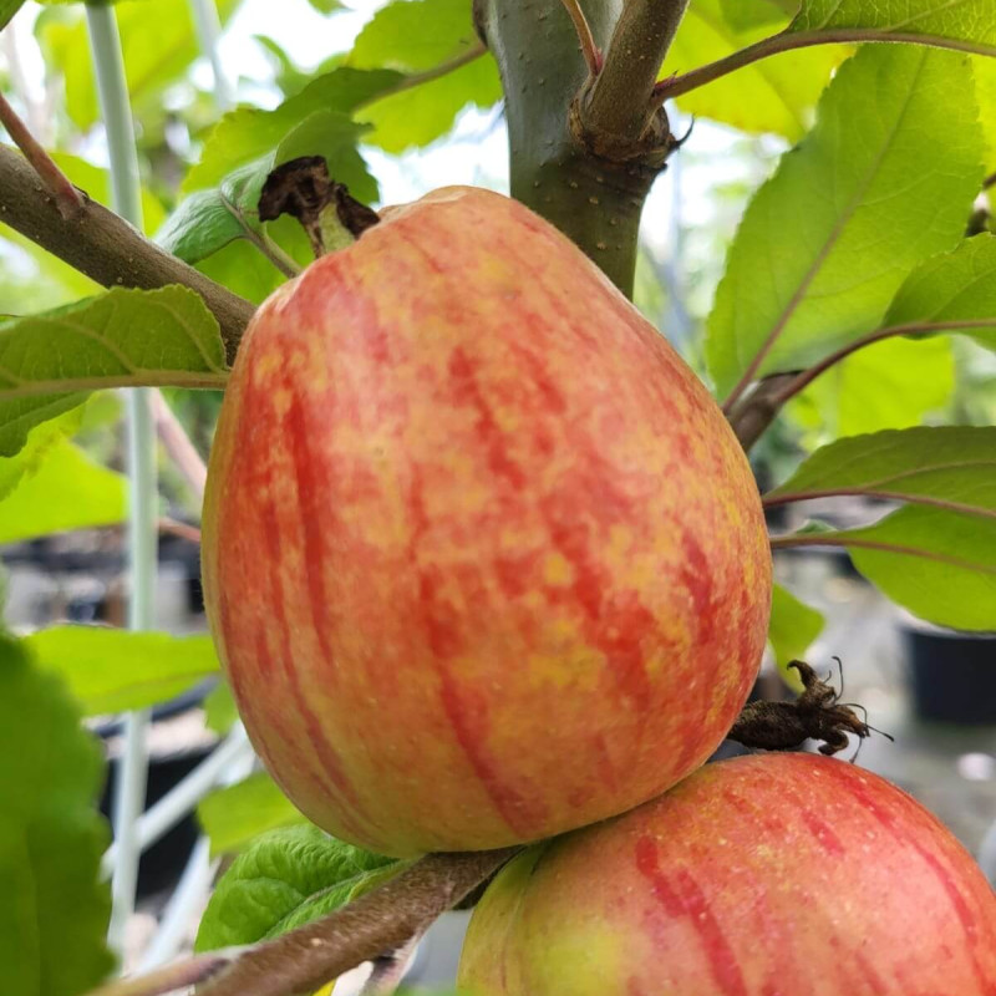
For my depth test, please say which of the apple seen at [477, 537] and the dried calyx remnant seen at [801, 718] is the farther object. Reply in plain English. Answer: Between the apple seen at [477, 537] and the dried calyx remnant seen at [801, 718], the one lying at greater depth is the dried calyx remnant.
Where along the depth axis is the green leaf seen at [848, 212], counting from the camera? Reply in plain English. Answer: Seen from the camera, the green leaf seen at [848, 212] lies at a depth of 254 mm.
What's the distance from my viewpoint to point [338, 676]? Reply in plain English. Answer: Relative to the camera, point [338, 676] sits at a depth of 175 mm.
Give me the depth of point [659, 831]. Reply in plain English. Answer: The z-distance from the camera to point [659, 831] is 191 mm.
